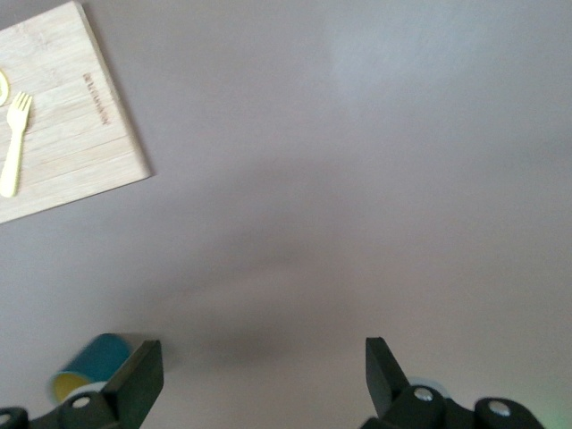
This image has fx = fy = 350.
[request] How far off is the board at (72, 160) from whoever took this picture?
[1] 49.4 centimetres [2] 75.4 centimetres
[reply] 1
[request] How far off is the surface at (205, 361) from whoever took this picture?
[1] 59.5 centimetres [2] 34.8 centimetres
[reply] 1
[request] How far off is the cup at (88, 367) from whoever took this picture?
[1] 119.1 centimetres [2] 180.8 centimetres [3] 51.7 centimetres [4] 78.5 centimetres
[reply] 3
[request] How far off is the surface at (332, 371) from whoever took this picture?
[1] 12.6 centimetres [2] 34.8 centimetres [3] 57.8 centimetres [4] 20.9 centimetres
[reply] 3
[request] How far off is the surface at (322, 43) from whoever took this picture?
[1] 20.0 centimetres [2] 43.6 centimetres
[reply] 2
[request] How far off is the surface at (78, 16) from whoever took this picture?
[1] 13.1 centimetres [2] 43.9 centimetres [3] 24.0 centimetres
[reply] 2
